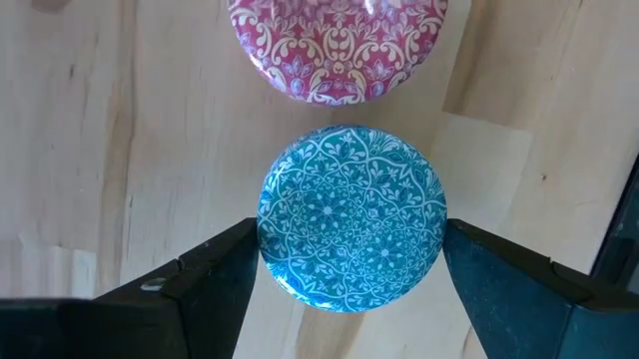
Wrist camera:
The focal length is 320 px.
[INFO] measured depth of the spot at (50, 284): 138 mm
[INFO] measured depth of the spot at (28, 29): 115 mm
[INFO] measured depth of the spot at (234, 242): 86 mm
